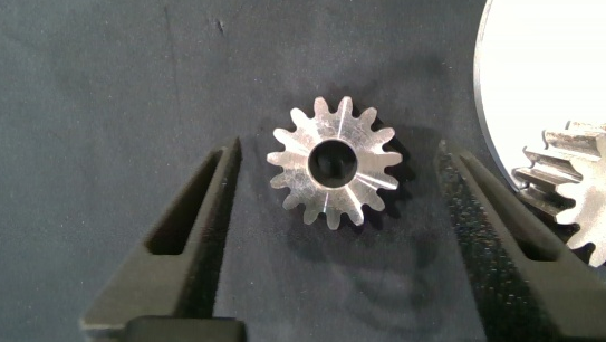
The estimated depth of the spot at pixel (550, 72) from the camera is 0.116 meters.
The spot at pixel (361, 229) sits 0.139 meters from the camera.
distance from the spot at pixel (227, 298) to the spot at pixel (194, 208) is roughly 0.069 meters
The spot at pixel (194, 208) sits 0.095 meters from the camera.
Straight-line distance, the spot at pixel (596, 144) to the spot at pixel (307, 248): 0.097 meters.
Of the spot at pixel (596, 144) and the spot at pixel (227, 298), the one in front from the camera's view is the spot at pixel (596, 144).
